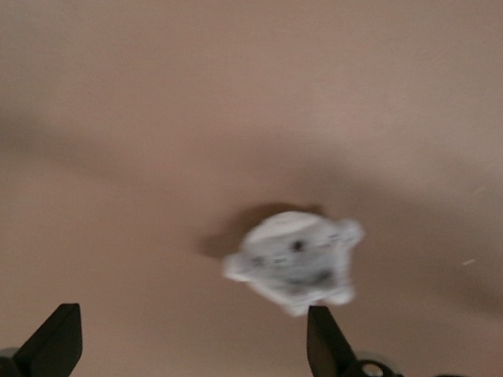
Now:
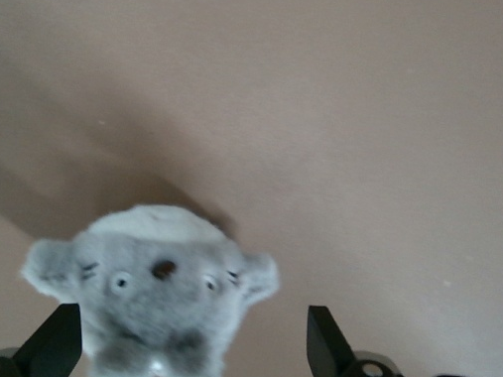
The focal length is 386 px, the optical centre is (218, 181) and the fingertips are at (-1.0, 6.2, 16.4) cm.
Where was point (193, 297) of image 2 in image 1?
[317, 254]
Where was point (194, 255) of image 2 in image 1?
[309, 234]
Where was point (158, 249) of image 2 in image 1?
[290, 239]
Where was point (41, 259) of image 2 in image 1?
[232, 265]
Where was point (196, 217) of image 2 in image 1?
[300, 213]
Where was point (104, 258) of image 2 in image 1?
[265, 252]
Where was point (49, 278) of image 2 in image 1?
[241, 271]
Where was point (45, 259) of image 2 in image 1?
[233, 264]
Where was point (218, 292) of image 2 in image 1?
[328, 247]
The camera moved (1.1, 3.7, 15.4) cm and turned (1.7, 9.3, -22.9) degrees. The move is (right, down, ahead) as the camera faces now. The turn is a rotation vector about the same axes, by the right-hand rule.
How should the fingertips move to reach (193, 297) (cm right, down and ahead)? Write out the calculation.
Same point in image 1: (317, 254)
Lens distortion: small, but there's too little parallax to triangulate reliably
Depth by eye ≈ 16.7 cm
Right of the camera = (x − centre x) × depth ÷ focal length = (193 − 218) × 16.7 ÷ 386 = -1.1 cm
Down from the camera = (y − centre y) × depth ÷ focal length = (297 − 181) × 16.7 ÷ 386 = 5.0 cm
Offset = (right, down, depth) − fingertips = (-1.1, 5.0, 16.7) − (-1.0, 6.2, 16.4) = (-0.1, -1.2, 0.3) cm
Is that point where the fingertips would close? maybe
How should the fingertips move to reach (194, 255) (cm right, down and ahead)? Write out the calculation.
Same point in image 1: (309, 234)
Lens distortion: small, but there's too little parallax to triangulate reliably
Depth by eye ≈ 17.2 cm
Right of the camera = (x − centre x) × depth ÷ focal length = (194 − 218) × 17.2 ÷ 386 = -1.1 cm
Down from the camera = (y − centre y) × depth ÷ focal length = (255 − 181) × 17.2 ÷ 386 = 3.3 cm
Offset = (right, down, depth) − fingertips = (-1.1, 3.3, 17.2) − (-1.0, 6.2, 16.4) = (-0.1, -2.9, 0.8) cm
Is that point where the fingertips would close? no
